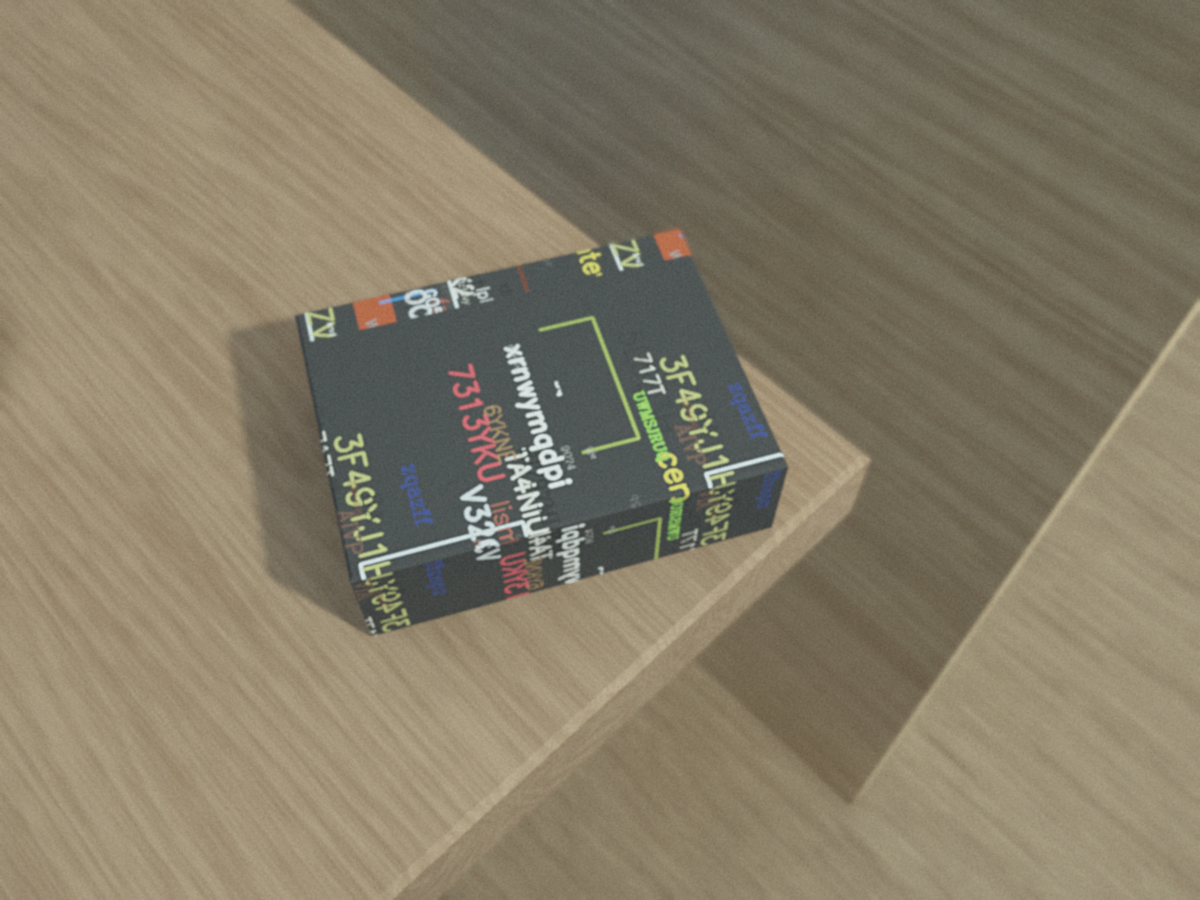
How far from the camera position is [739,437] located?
24.9 cm

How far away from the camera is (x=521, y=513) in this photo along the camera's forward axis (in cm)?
23.9

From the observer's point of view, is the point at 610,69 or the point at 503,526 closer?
the point at 503,526

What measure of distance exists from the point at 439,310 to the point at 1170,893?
1.13 m

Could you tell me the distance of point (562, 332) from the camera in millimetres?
264

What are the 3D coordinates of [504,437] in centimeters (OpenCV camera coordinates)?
(-2.1, -0.3, 24.9)

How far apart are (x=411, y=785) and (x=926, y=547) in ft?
1.93

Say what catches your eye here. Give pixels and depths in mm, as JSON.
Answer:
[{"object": "box", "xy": [534, 429], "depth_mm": 250}]

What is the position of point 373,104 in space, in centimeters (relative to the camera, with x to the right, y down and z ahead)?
(-6.9, -10.5, 34.7)

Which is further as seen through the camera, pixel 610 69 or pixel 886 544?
pixel 886 544

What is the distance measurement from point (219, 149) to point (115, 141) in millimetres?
31

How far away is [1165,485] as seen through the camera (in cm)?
136.1

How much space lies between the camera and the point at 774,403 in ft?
0.95

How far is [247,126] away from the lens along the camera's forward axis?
0.34 m

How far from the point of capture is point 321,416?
252mm

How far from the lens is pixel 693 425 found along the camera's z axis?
0.25 metres

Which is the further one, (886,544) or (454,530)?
(886,544)
